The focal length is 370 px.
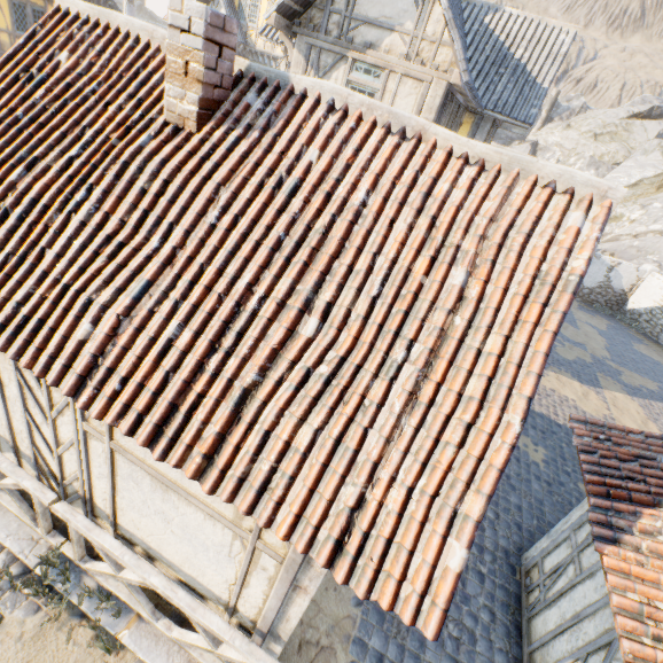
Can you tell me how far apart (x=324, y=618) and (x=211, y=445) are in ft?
12.3

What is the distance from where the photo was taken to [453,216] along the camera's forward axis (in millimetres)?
3715

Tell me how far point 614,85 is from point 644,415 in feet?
271

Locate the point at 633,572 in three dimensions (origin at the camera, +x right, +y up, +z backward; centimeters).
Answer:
(286, -228, -343)

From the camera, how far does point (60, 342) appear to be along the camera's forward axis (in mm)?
3671

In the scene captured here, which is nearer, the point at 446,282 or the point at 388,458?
the point at 388,458

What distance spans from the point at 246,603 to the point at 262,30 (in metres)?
17.0

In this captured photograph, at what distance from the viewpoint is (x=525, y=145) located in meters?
47.3

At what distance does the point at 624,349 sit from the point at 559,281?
751 inches

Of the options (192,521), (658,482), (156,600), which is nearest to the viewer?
(192,521)

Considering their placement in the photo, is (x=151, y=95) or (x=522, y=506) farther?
(x=522, y=506)

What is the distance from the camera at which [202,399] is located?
3432 millimetres

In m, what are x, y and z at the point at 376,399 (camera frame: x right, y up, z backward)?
(0.40, -0.60, -3.21)

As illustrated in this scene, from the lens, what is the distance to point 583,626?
4.69m

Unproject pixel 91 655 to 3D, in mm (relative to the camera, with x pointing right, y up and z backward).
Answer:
(-2763, -3728, -4258)

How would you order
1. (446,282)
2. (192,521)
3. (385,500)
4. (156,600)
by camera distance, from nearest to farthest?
(385,500), (446,282), (192,521), (156,600)

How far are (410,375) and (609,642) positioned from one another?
4.19m

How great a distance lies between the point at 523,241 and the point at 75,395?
15.0 feet

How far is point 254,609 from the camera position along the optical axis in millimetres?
4019

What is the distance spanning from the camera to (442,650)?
5.25 m

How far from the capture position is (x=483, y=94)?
11.7 meters

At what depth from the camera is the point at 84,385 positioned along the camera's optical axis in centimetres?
357

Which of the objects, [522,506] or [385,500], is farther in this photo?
[522,506]
